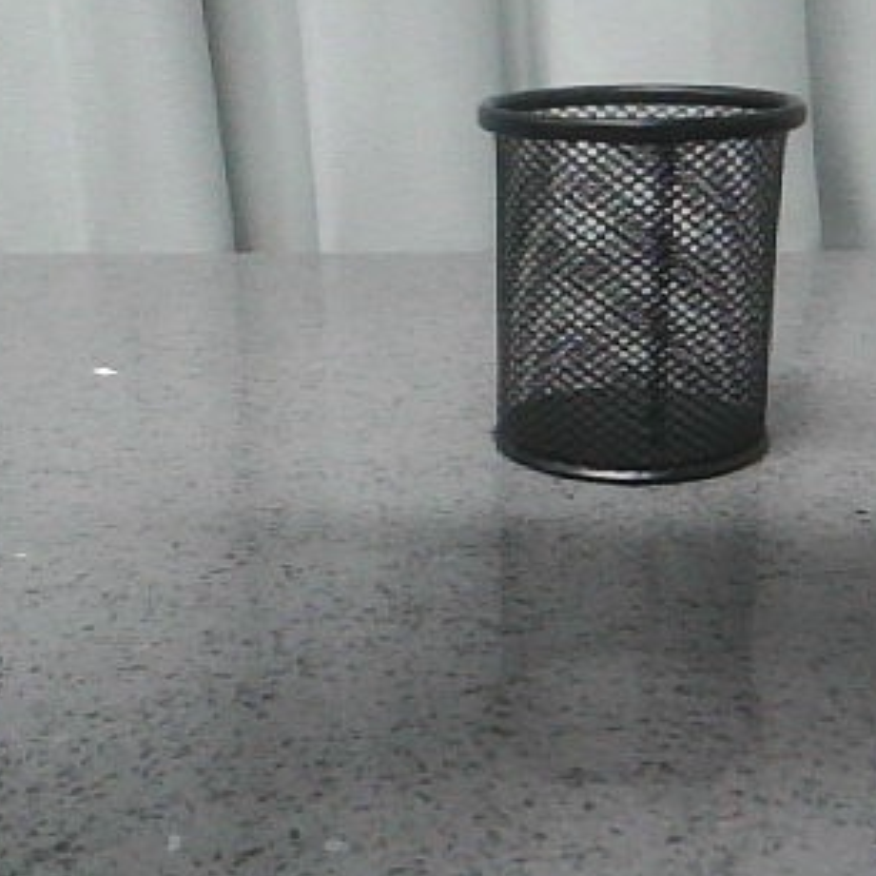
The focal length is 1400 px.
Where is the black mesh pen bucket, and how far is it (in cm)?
(652, 369), 37.1 cm
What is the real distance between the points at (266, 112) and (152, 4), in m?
0.08
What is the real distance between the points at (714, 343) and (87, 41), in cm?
39.9
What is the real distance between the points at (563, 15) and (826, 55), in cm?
13.9
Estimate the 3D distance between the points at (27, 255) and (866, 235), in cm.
42.4
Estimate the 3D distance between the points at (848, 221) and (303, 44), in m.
0.28
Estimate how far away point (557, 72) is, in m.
0.66
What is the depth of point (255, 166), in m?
0.70
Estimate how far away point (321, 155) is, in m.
0.66
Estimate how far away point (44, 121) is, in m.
0.69
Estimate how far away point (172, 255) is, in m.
0.67
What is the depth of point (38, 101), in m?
0.69
